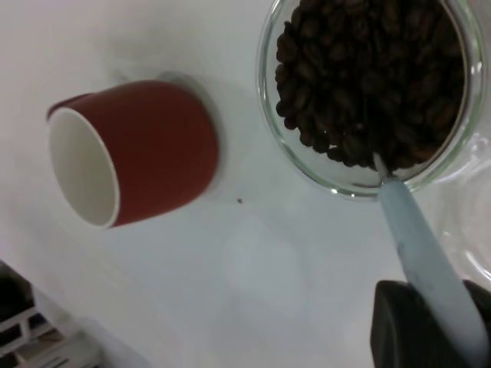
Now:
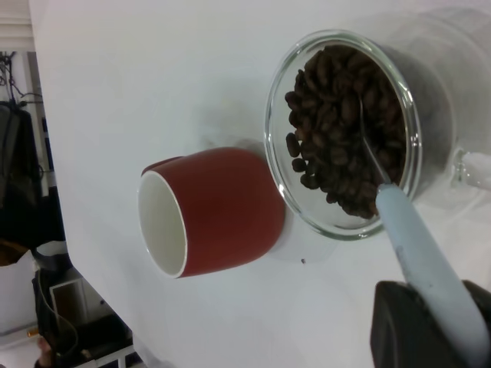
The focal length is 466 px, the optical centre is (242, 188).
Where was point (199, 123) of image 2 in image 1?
[111, 55]
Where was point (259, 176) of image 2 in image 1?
[191, 113]
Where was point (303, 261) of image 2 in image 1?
[240, 200]
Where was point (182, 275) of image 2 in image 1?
[112, 226]
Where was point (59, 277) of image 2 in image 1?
out of view
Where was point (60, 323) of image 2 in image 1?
out of view
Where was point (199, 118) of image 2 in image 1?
[110, 50]
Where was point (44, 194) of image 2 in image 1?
out of view
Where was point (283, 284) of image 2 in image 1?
[217, 227]
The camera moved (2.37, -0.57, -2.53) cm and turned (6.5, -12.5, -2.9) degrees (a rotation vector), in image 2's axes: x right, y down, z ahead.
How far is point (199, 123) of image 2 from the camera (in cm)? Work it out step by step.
Same point in image 1: (111, 55)
Lens distortion: small
Corrected for the turn = (111, 55) rotated by (-6.5, 12.5, 2.9) degrees = (223, 111)
Disparity in x = 223 - 199 = 24 px
Pixels from centre = 223 - 242 = -19 px
Depth = (focal length * move right - pixels from centre * move ahead) / disparity = (466 * 2.37 - (-19) * (-2.53)) / 24 = (1104.42 - 48.07) / 24 = 1056.35 / 24 = 44.0 cm
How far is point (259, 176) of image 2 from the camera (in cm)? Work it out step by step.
Same point in image 1: (191, 113)
Lens distortion: small
Corrected for the turn = (191, 113) rotated by (-6.5, 12.5, 2.9) degrees = (296, 167)
Disparity in x = 296 - 259 = 37 px
Pixels from centre = 296 - 242 = 54 px
Depth = (focal length * move right - pixels from centre * move ahead) / disparity = (466 * 2.37 - 54 * (-2.53)) / 37 = (1104.42 - (-136.62)) / 37 = 1241.04 / 37 = 33.5 cm
